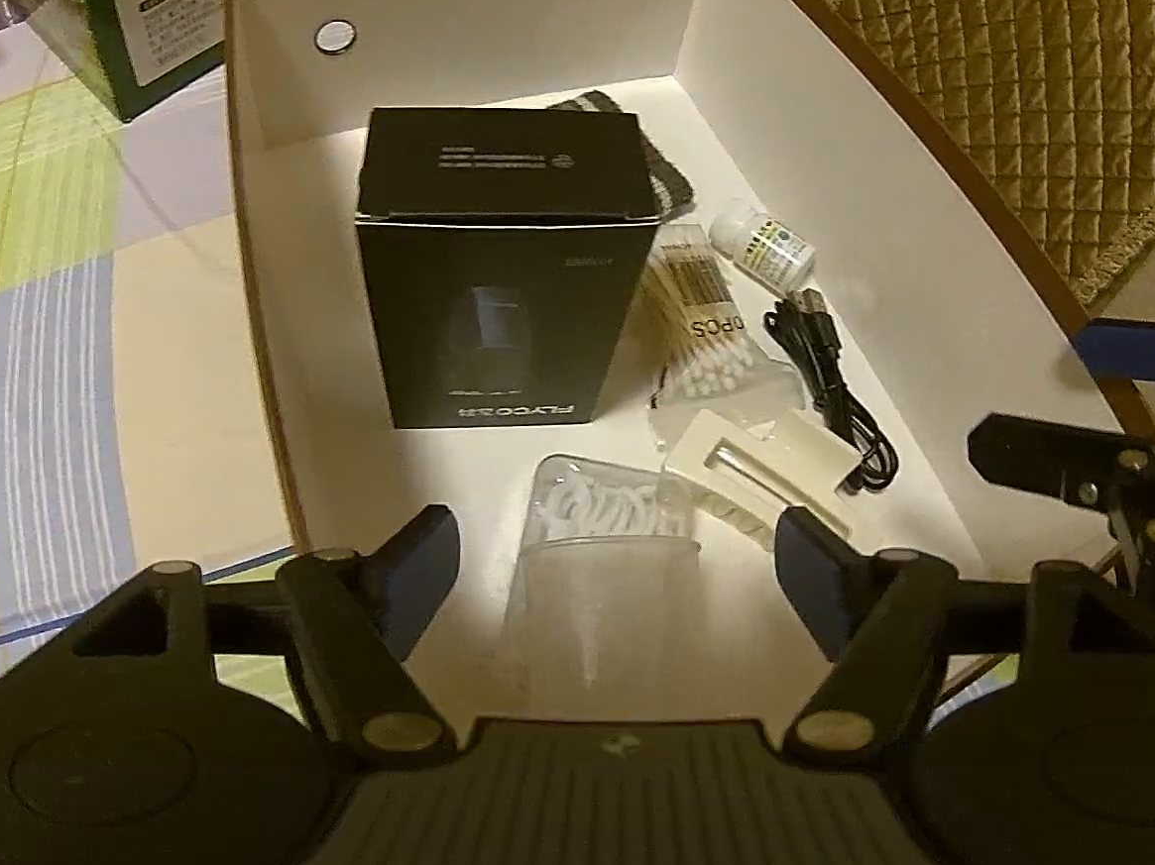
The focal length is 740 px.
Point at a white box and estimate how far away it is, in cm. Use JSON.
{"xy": [741, 75], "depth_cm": 36.1}
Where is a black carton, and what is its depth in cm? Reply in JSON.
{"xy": [504, 228], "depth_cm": 18.1}
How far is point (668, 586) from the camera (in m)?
0.24
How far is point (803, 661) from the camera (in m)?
0.25
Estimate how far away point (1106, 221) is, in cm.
52.5
